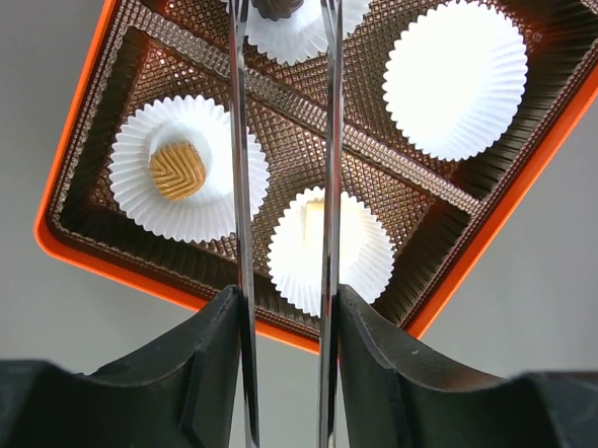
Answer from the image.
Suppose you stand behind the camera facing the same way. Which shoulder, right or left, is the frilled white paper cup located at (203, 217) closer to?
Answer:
left
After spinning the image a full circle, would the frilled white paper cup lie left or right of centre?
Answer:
left
